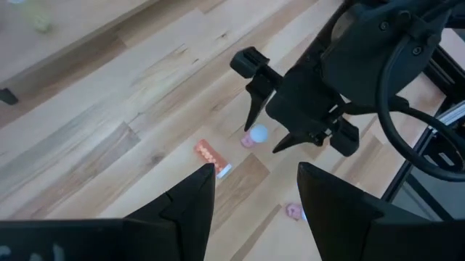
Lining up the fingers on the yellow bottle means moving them 27.1 centimetres to the left and 9.4 centimetres up.
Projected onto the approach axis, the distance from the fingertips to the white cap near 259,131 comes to 22.3 centimetres.
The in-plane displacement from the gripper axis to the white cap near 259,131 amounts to 2.4 centimetres to the right and 5.9 centimetres down.
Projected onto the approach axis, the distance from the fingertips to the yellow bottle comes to 25.1 centimetres.
